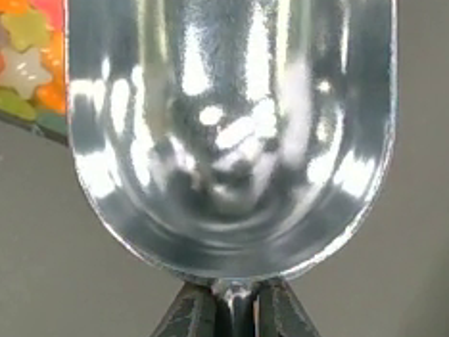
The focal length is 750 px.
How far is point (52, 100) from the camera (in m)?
0.31
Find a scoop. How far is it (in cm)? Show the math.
Pixel: (233, 50)
Endpoints: (83, 186), (378, 186)
Apparent size = 378 − 83 = 295 px
Physical size ≈ 4.7 cm
Depth = focal length × physical size ÷ apparent size = 750 × 4.7 ÷ 295 = 11.9 cm
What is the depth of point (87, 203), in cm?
34.6
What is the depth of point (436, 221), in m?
0.46
